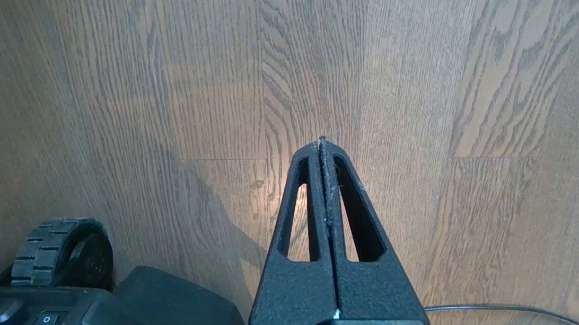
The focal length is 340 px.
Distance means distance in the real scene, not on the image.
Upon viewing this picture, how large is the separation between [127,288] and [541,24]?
60.7cm

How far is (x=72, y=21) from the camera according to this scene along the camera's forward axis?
0.411 metres

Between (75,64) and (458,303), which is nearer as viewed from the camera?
(75,64)

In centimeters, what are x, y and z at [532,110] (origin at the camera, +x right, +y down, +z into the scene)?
(31.0, -6.6, 43.2)

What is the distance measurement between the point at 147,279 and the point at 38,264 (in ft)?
0.426

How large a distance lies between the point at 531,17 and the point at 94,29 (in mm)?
515

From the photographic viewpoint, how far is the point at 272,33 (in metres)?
0.409

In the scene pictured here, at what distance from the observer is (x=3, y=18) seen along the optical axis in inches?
16.21

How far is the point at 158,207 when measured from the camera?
510 mm

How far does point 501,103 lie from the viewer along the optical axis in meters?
0.429

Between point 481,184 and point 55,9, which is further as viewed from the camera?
point 481,184

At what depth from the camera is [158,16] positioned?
406 millimetres

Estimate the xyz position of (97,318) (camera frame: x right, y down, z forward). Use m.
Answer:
(-0.184, 0.151, 0.325)

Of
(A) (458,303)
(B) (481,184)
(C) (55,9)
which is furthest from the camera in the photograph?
(A) (458,303)

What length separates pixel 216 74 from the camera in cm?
43.0

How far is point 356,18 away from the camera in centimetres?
39.8

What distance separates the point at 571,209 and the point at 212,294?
1.788 ft

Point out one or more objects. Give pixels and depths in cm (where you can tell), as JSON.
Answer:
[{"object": "thin cable", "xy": [524, 309]}, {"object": "wheel", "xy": [60, 251], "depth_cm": 42.2}]
